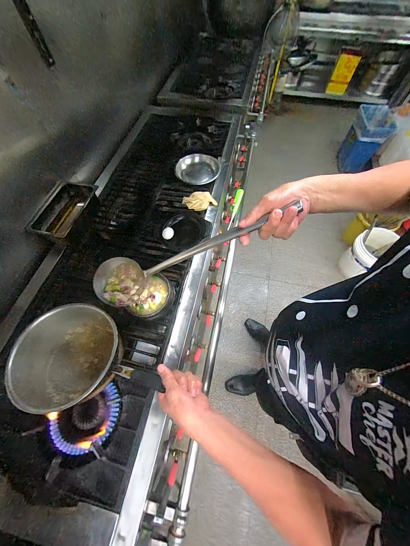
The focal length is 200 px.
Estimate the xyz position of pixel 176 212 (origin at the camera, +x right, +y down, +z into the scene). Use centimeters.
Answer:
(-11.9, -25.8, 84.4)

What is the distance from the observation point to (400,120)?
1864 millimetres

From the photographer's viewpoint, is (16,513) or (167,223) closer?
(16,513)

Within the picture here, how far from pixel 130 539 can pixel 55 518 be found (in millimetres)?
180

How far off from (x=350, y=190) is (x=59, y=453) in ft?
2.995

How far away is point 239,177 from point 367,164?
68.10 inches

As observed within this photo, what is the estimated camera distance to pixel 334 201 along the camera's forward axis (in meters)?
0.363

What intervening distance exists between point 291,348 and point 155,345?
0.434m

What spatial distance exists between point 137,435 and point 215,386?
767 millimetres

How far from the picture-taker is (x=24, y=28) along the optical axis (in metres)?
0.611

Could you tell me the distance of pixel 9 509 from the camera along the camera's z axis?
1.447ft

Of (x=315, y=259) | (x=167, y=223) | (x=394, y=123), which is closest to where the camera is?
(x=167, y=223)

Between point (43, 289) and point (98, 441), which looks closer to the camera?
point (98, 441)

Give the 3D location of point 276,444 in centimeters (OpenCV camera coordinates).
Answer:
(39.1, 93.8, 108.7)

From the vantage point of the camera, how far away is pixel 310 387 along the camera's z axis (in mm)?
309

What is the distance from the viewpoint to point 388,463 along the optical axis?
0.604 feet

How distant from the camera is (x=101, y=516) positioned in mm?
453

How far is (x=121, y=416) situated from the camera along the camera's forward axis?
563 millimetres

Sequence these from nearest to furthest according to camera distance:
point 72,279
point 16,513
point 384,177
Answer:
point 384,177
point 16,513
point 72,279

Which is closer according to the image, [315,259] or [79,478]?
[79,478]

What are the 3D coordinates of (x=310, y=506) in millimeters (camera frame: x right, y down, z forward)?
(151, 335, 286)

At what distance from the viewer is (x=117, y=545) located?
0.418m

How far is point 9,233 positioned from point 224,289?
3.969 ft
